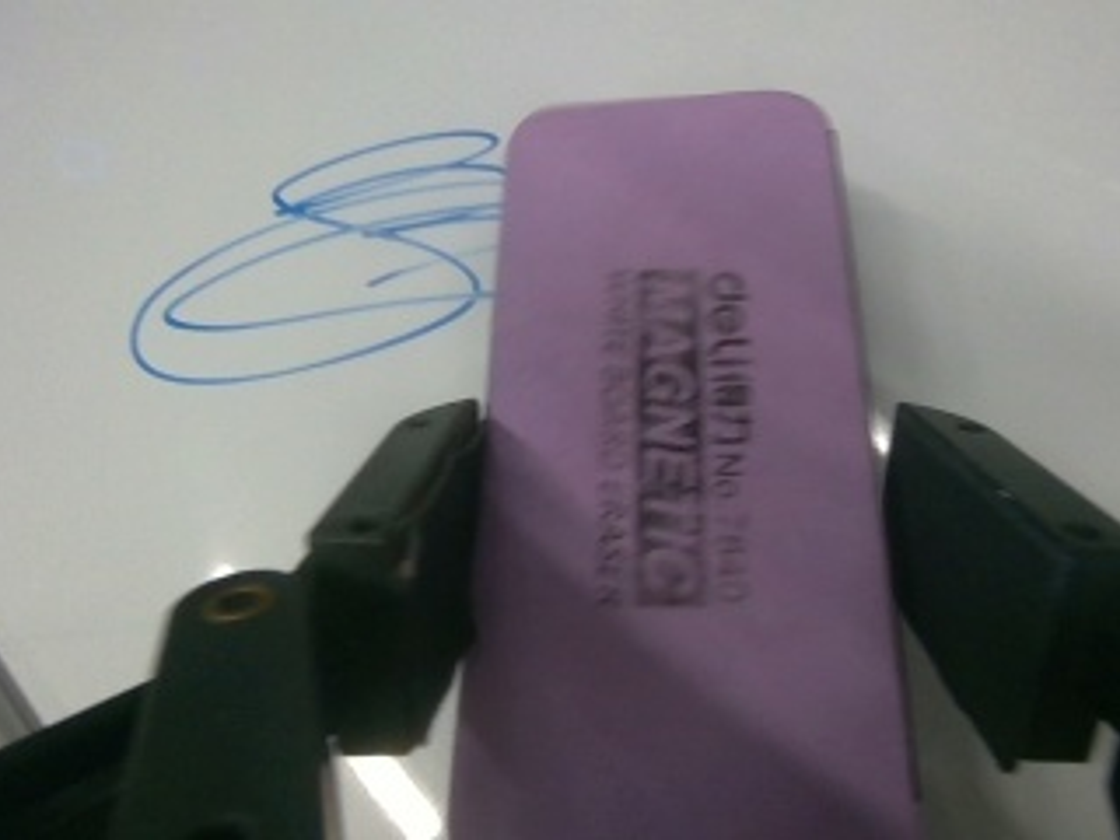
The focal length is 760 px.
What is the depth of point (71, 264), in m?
0.175
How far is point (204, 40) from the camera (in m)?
0.197
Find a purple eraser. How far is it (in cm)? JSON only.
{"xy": [684, 694], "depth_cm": 8.0}
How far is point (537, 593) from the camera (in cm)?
8.6
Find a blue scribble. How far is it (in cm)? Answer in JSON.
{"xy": [400, 201], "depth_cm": 16.2}
